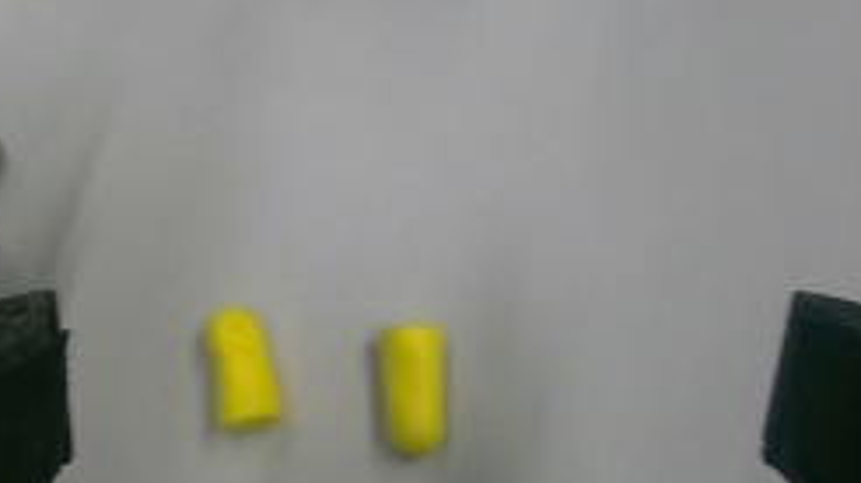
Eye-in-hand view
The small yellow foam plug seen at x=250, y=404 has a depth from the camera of 6 in.
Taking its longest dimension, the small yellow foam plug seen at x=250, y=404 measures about 1 in.
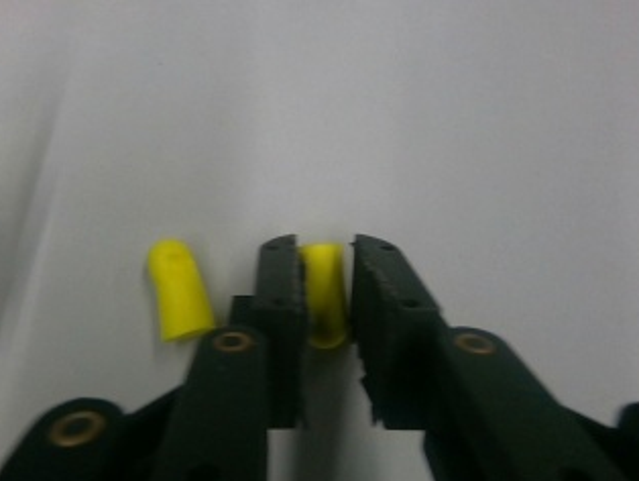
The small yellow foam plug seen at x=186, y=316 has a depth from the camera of 4 in.
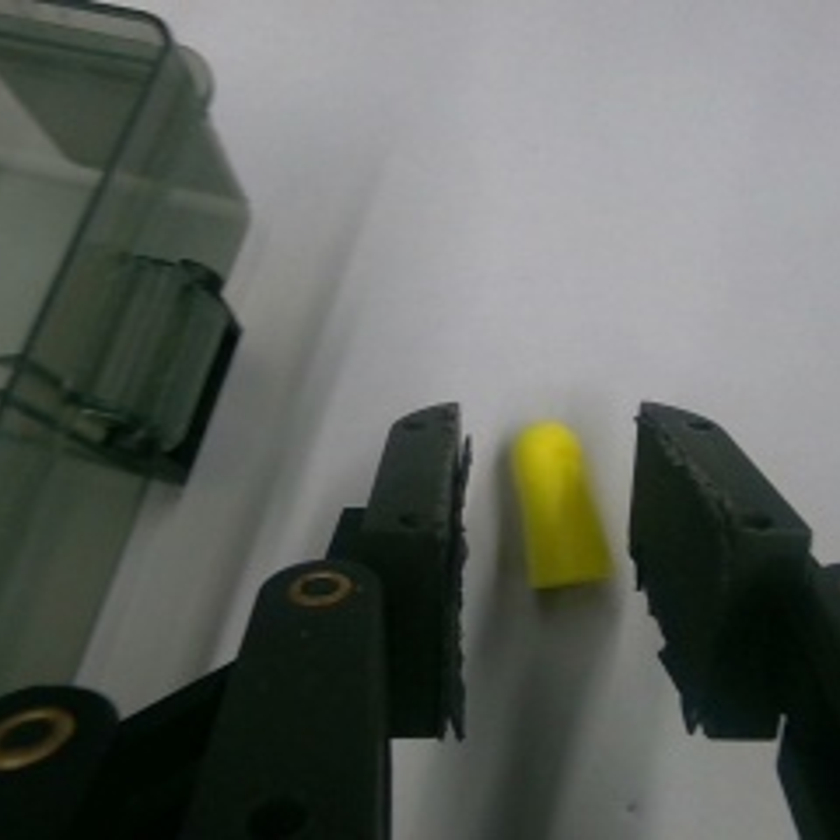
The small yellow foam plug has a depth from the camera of 4 in.
